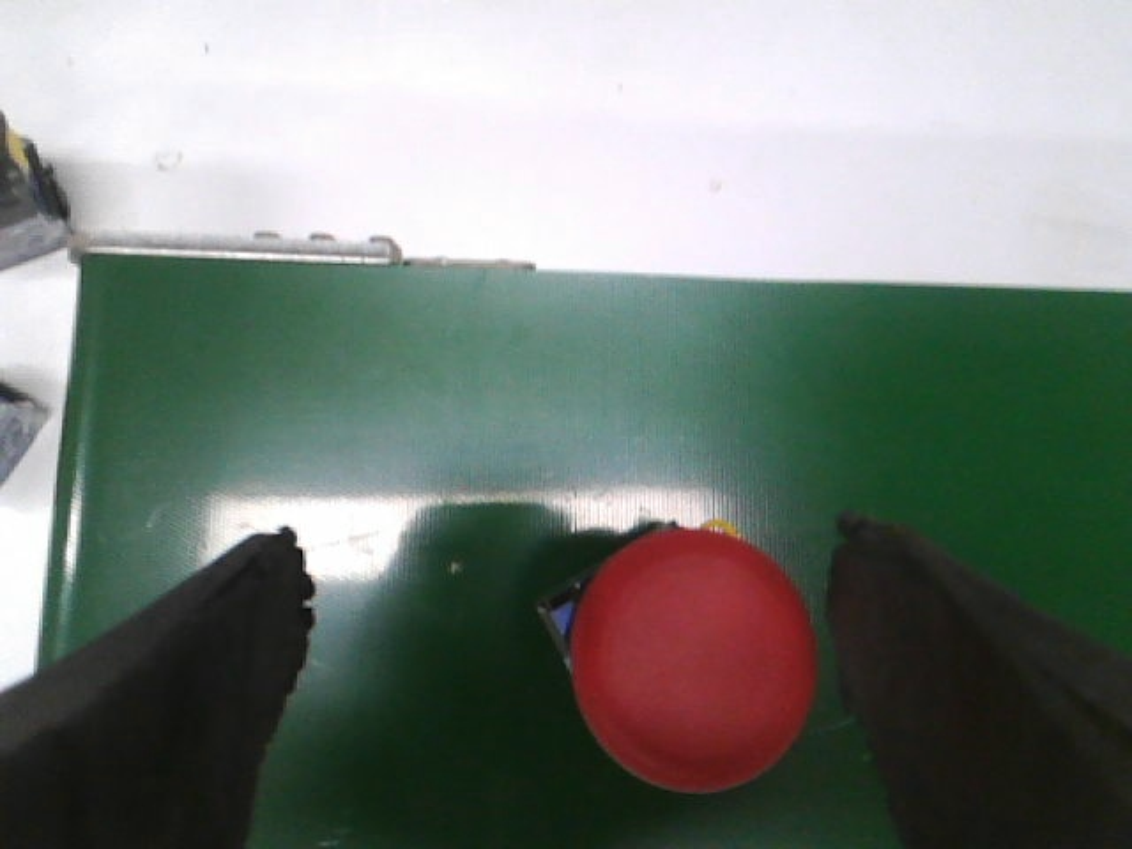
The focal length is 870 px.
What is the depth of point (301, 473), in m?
0.206
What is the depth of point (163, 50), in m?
0.289
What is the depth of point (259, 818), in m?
0.193
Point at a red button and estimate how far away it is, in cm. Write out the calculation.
Location: (694, 646)
Opposite edges: (693, 531), (693, 791)
Span in pixels = 791 − 531 = 260 px
Physical span ≈ 3.8 cm
Depth = focal length × physical span ÷ span in pixels = 870 × 3.8 ÷ 260 = 12.7 cm
